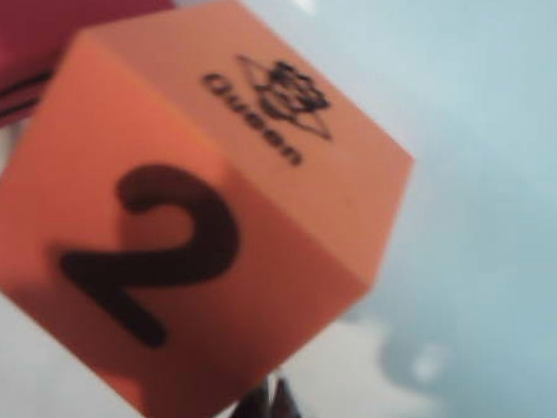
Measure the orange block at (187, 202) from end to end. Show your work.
Physical span: about 6.6 cm
Opposite edges: (64, 344), (308, 64)
Apparent span = sqrt((308 - 64)^2 + (344 - 64)^2) = 371 px
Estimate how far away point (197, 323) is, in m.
0.084
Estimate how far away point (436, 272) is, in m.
0.128
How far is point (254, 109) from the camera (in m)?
0.087
